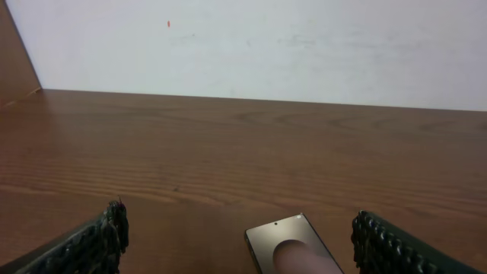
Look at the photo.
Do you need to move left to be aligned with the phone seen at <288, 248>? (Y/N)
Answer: N
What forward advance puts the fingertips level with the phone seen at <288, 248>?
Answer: 110 mm
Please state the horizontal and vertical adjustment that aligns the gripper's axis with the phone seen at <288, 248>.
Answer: right 45 mm, down 146 mm
